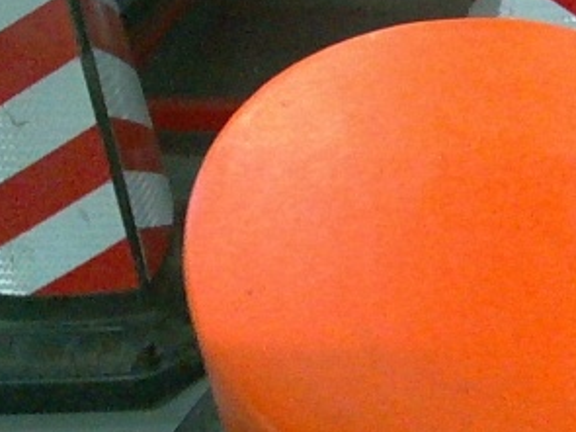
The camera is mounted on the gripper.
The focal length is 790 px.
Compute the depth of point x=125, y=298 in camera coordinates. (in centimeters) The camera is 90.9 centimeters from point x=125, y=298.
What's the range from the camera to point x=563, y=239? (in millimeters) Looks like 71 millimeters.
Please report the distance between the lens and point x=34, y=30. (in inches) Depth: 30.8 inches.
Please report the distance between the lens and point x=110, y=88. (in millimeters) 837 millimeters from the camera.
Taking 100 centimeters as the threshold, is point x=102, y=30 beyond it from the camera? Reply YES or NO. NO
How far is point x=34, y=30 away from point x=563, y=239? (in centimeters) Straight line: 78.2 centimeters.
